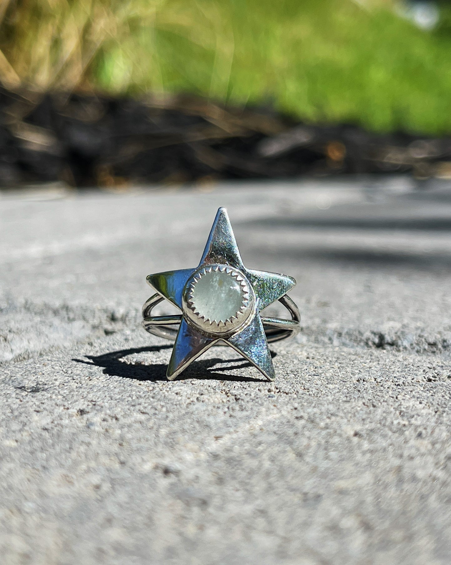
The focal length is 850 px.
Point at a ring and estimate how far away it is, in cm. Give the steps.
Pixel: (220, 304)
Endpoints: (145, 301), (298, 309)
Size in pixels = √((298 - 145)² + (309 - 301)²) = 153 px
Physical size ≈ 2.1 cm
Depth = focal length · physical size / size in pixels = 850 · 2.1 / 153 = 11.7 cm
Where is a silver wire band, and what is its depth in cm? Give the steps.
Pixel: (268, 323)
Endpoints: (143, 320), (298, 323)
Size in pixels = √((298 - 143)² + (323 - 320)²) = 155 px
Physical size ≈ 2.2 cm
Depth = focal length · physical size / size in pixels = 850 · 2.2 / 155 = 12.1 cm
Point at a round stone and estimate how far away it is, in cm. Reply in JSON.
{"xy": [218, 299], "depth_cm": 11.5}
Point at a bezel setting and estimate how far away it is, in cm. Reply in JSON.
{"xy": [214, 322], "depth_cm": 11.4}
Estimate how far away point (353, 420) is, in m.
0.098
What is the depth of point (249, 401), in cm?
10.4
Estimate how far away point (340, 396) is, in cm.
10.4
